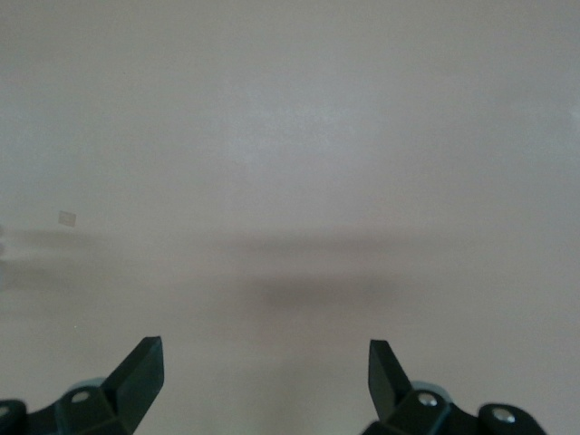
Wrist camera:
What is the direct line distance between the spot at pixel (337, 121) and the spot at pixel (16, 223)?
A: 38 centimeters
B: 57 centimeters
B
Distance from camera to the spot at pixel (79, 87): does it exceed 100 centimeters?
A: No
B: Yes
A
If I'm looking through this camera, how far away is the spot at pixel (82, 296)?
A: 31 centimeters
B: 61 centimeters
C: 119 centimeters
B
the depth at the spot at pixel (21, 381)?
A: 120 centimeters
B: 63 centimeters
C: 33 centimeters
B
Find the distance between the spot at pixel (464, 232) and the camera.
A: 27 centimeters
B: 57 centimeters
B
